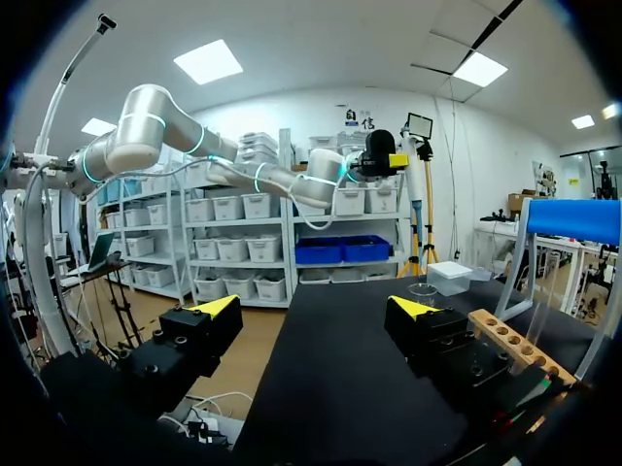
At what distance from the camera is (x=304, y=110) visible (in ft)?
7.422

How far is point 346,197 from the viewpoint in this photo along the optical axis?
67.65 inches

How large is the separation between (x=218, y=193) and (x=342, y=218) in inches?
62.63

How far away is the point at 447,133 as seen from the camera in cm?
215.2

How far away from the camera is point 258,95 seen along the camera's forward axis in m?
2.277

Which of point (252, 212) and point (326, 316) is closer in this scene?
point (326, 316)

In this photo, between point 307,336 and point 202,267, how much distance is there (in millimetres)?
2374

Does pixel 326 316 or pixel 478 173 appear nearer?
pixel 326 316

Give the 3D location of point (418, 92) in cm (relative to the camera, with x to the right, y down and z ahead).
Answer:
(143.8, -186.5, 213.8)

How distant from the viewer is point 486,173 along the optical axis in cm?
214.9

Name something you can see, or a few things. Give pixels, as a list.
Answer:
- rack (510, 344)

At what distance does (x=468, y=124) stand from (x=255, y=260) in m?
3.403

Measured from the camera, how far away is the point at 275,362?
11.63 inches

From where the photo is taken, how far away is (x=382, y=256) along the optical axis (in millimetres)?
1753

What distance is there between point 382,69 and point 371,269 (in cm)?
233.7

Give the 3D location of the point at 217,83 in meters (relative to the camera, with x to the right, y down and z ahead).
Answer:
(-1.183, -1.726, 1.826)

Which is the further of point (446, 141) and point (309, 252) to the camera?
point (446, 141)

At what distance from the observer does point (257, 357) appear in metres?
1.211
